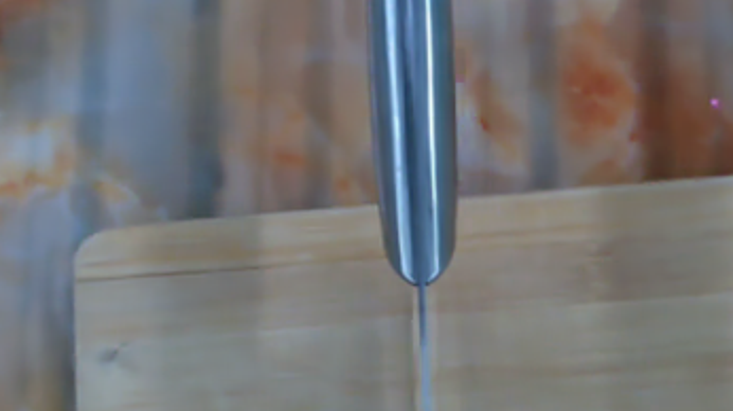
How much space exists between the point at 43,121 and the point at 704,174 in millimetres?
235

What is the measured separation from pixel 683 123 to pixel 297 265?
14.4 cm

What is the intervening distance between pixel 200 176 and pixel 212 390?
0.255 feet

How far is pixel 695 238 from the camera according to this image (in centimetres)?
30.8

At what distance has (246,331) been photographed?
1.034ft

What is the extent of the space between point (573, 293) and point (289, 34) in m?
0.14

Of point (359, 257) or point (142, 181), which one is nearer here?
point (359, 257)

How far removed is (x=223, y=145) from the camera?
0.35 metres

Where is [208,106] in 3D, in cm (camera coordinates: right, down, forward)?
(-5.6, -3.5, 34.9)

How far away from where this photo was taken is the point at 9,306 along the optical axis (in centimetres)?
34.2

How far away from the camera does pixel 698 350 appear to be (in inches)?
11.88

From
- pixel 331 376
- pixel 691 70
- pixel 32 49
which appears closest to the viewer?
pixel 331 376

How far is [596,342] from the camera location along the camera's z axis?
305mm

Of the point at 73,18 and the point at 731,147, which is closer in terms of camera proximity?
the point at 731,147

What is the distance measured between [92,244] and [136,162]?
3.7 cm

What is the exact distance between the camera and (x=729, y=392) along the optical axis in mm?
298

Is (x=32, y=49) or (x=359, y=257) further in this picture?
(x=32, y=49)

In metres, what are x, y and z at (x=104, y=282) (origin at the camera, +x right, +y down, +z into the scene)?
(-0.086, 0.026, 0.322)

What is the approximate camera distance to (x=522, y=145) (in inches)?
13.24

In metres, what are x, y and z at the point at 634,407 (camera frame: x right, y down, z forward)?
(0.086, 0.065, 0.300)

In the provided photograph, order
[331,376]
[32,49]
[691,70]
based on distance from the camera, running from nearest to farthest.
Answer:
1. [331,376]
2. [691,70]
3. [32,49]

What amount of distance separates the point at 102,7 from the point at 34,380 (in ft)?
0.44

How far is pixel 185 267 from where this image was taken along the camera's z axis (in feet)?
1.05
